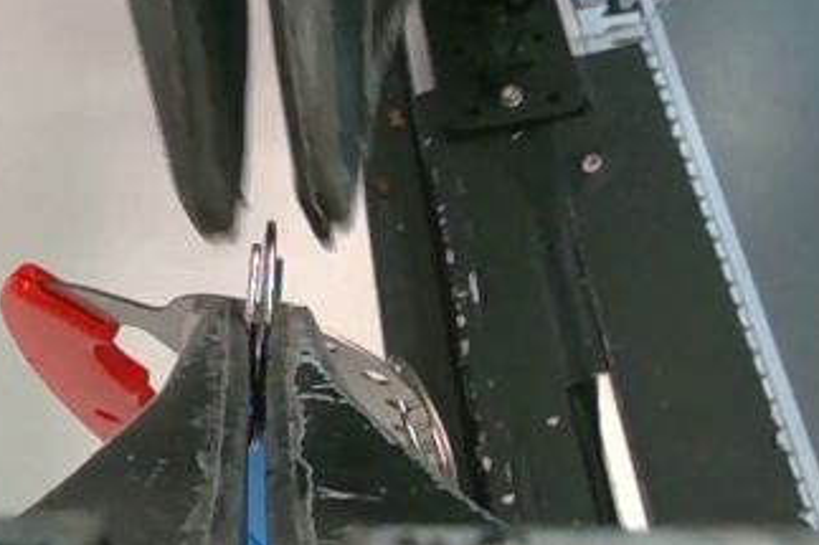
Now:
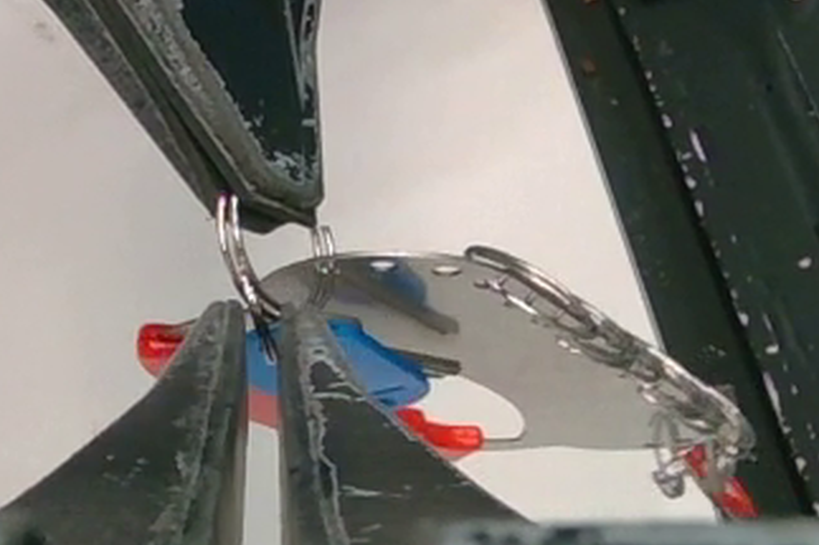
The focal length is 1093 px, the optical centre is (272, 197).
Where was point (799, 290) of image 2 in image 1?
[543, 446]
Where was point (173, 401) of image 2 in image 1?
on the gripper
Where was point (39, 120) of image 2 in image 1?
out of view
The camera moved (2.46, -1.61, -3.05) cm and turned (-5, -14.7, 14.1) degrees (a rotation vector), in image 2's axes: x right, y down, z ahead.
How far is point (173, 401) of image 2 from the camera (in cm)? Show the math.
In image 1: it moves with the camera, so can't triangulate
Depth by eye ≈ 10.7 cm
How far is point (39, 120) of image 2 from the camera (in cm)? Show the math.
In image 1: out of view, so can't triangulate
Depth by eye ≈ 74.6 cm
